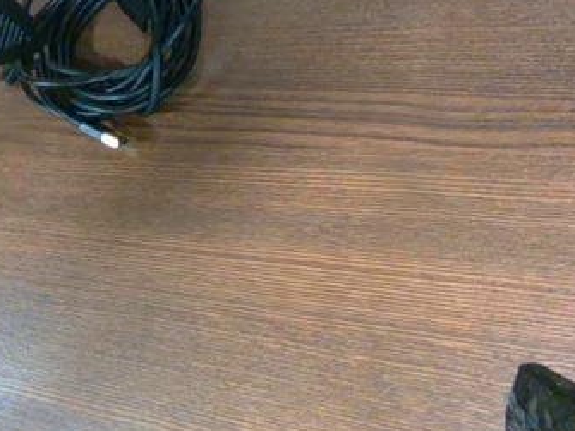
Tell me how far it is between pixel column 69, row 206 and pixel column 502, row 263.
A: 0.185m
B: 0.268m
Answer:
B
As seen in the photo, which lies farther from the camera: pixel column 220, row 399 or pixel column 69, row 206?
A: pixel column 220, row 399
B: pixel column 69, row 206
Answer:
B
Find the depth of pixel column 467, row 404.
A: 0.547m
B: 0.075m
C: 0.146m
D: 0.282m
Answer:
D
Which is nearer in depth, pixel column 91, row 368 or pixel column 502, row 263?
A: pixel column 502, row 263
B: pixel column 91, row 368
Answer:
A
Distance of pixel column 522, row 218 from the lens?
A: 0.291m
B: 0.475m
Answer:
A
